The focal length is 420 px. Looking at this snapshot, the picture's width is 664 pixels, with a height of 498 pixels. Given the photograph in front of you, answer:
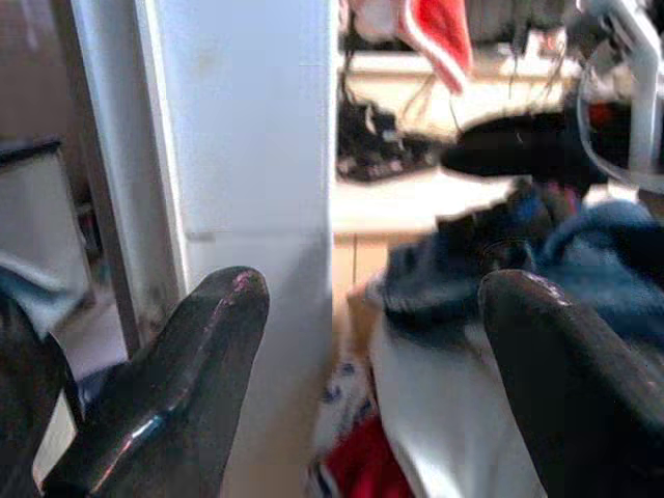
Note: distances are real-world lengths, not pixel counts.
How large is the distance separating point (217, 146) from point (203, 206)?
0.06m

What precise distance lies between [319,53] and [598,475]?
1.085ft

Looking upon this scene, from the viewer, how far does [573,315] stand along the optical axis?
72 millimetres

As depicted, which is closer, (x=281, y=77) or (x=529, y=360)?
(x=529, y=360)

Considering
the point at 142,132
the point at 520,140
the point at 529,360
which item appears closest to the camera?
the point at 529,360

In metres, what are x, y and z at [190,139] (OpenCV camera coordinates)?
(-0.121, -0.090, 0.352)

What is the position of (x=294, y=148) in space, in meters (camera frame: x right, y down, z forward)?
(-0.035, -0.084, 0.361)

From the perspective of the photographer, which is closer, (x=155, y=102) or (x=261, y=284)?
(x=261, y=284)

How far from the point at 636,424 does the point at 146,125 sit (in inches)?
14.56

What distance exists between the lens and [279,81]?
0.34 meters

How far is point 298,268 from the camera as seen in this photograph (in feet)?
1.34

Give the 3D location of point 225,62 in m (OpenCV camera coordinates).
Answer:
(-0.086, -0.145, 0.330)

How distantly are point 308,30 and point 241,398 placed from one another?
0.31 meters

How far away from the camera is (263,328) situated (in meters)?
0.10

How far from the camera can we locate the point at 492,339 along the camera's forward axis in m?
0.10

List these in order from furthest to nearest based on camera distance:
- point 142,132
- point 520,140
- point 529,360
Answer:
point 142,132
point 520,140
point 529,360

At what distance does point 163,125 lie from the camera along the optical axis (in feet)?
1.11

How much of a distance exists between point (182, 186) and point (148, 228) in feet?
0.17

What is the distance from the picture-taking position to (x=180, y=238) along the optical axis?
0.38m

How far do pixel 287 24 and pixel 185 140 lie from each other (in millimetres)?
124

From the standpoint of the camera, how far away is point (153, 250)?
389 mm

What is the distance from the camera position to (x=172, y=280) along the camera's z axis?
392 millimetres
